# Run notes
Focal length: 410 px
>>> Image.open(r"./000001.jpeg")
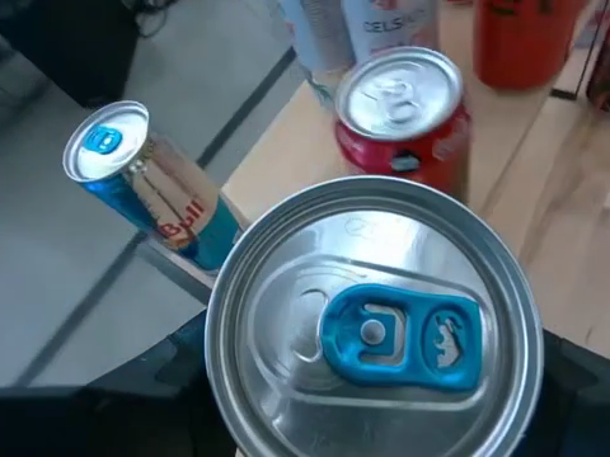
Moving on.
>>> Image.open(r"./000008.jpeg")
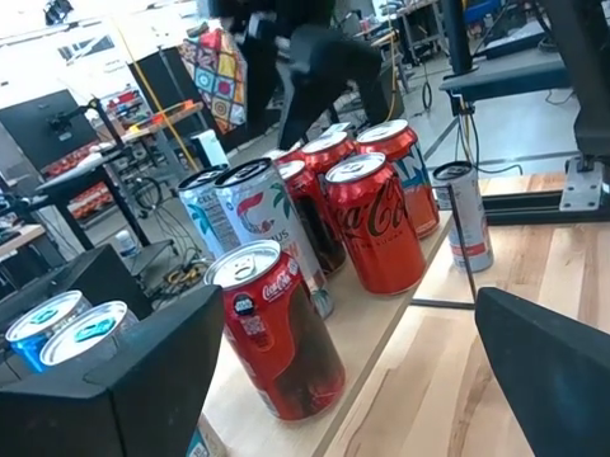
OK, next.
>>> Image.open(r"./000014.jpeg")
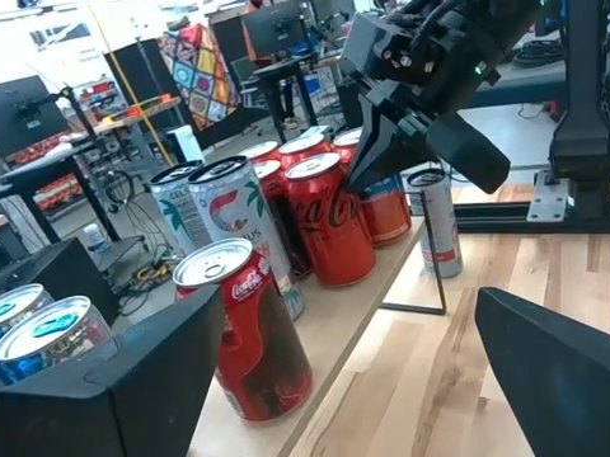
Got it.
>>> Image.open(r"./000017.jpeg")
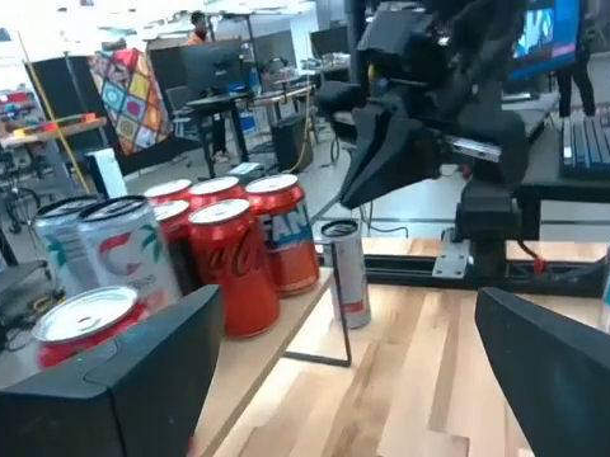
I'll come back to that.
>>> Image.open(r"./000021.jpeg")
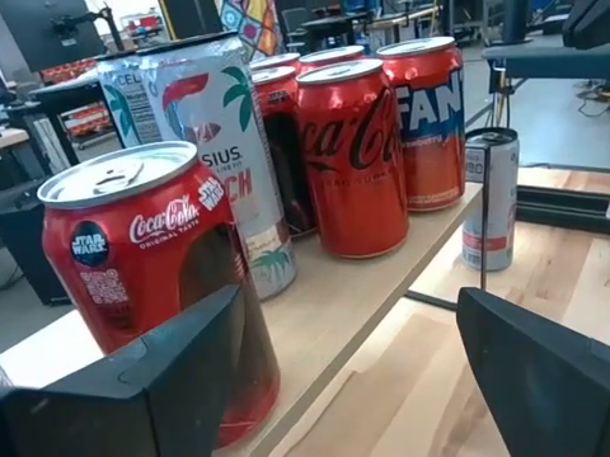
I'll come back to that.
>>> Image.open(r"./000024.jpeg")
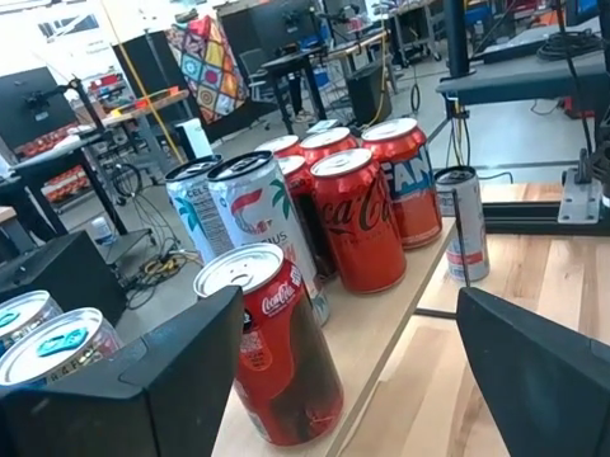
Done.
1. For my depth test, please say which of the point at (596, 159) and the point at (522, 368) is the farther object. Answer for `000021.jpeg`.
The point at (596, 159).
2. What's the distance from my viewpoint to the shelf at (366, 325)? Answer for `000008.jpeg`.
Close to 361 mm.
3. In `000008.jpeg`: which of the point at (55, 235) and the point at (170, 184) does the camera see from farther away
The point at (170, 184) is further.
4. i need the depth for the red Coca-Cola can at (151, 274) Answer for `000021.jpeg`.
Roughly 131 mm.
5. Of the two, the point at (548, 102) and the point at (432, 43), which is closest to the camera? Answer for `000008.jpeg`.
The point at (548, 102) is nearer the lens.
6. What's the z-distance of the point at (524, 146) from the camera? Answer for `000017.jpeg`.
277 mm from the camera.
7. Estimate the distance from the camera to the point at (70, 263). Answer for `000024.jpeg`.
2263 mm.
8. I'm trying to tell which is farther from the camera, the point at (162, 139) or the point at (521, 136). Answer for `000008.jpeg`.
The point at (162, 139) sits farther back.
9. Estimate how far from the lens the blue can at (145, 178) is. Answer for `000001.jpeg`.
Somewhere near 211 mm.
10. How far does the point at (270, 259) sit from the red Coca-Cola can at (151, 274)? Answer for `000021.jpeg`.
~129 mm
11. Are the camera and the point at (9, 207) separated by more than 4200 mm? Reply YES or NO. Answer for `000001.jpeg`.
NO
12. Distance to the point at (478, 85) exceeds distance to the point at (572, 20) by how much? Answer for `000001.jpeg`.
Approximately 51 mm.
